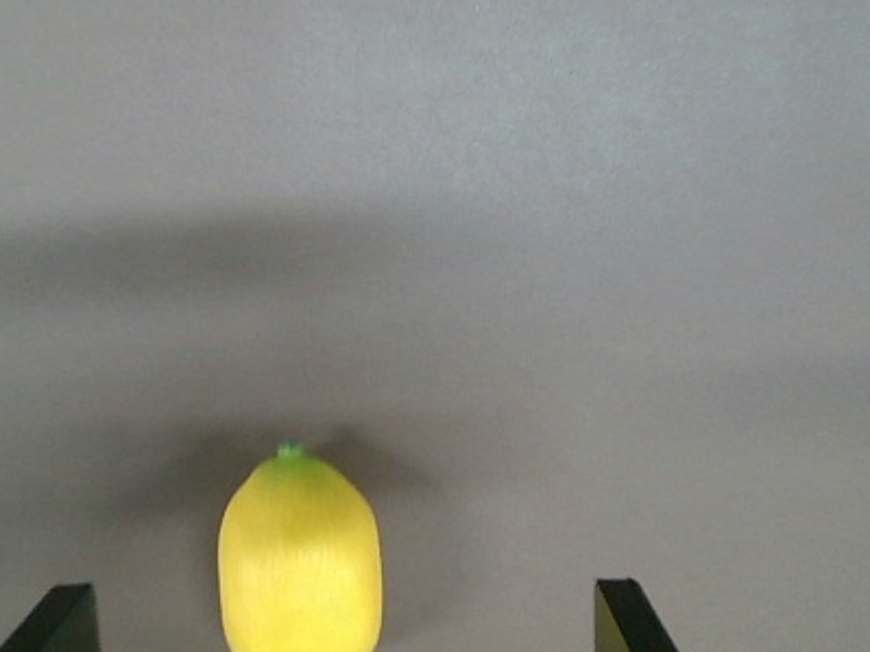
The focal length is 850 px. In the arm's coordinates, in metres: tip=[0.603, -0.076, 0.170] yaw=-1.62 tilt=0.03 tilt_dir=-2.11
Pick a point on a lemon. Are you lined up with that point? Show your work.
Lemon: pixel (299, 568)
Going straight down, the gripper lands at: (362, 382)
Offset right in the image ≈ -0.021 m
Offset up in the image ≈ -0.049 m
Image right, in the arm's axes = (cos(yaw), sin(yaw)) = (cos(-1.62), sin(-1.62)) = (-0.049, -0.999)
Image up, in the arm's axes = (-sin(yaw), cos(yaw)) = (0.999, -0.049)
Move = offset right × image right + offset up × image up = -0.021 × (-0.049, -0.999) + (-0.049) × (0.999, -0.049) = (-0.048, 0.023) m
Target = tip + move = (0.603, -0.076) + (-0.048, 0.023) = (0.555, -0.053) m
Length of the move = √((-0.048)² + 0.023²) = 0.053 m
Lined up (within 0.02 m)? 0.053 ≥ 0.02, so no
